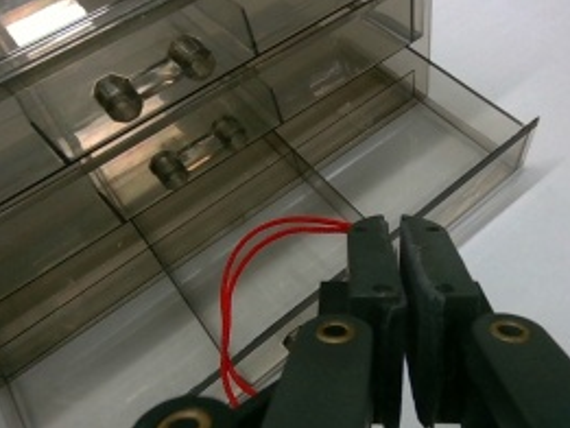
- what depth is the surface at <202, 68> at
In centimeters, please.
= 15.1
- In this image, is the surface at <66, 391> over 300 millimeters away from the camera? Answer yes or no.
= no
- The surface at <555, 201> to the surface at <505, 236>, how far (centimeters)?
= 2.9
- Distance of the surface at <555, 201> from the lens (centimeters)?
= 19.0
